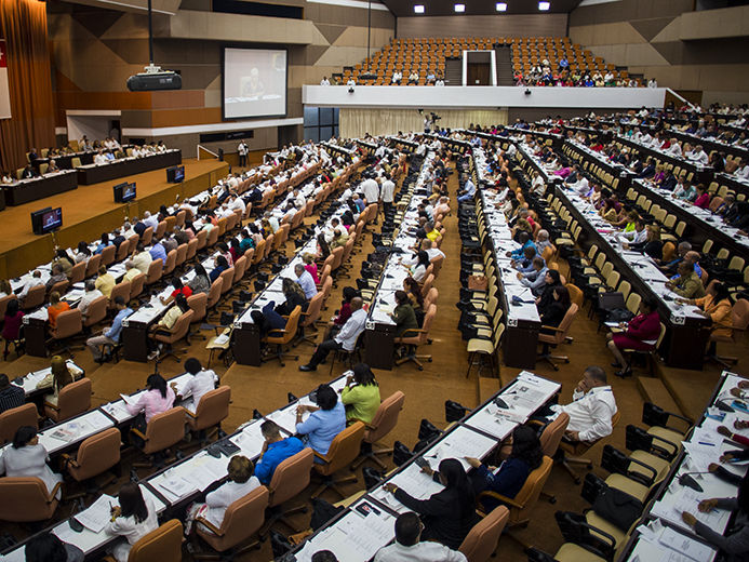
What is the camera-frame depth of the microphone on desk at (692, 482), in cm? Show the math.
Edges: (677, 479), (703, 488)
Real size across the line of sight ≈ 22.5 cm
Size in the image = √((703 - 677)² + (488 - 479)²) = 28 px
Focal length ≈ 590 px
Distance from the camera = focal length · real size / size in the image = 590 · 22.5 / 28 = 474.1 cm
